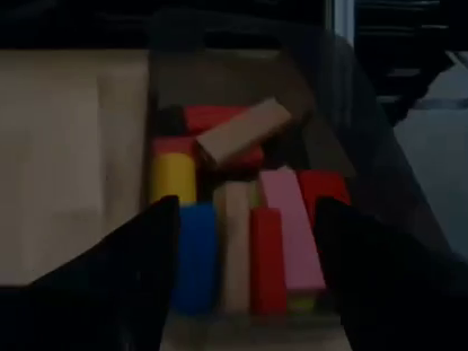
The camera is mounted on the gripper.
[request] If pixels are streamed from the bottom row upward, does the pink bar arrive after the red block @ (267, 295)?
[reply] yes
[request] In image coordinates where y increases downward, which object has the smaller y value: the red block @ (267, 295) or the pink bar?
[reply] the pink bar
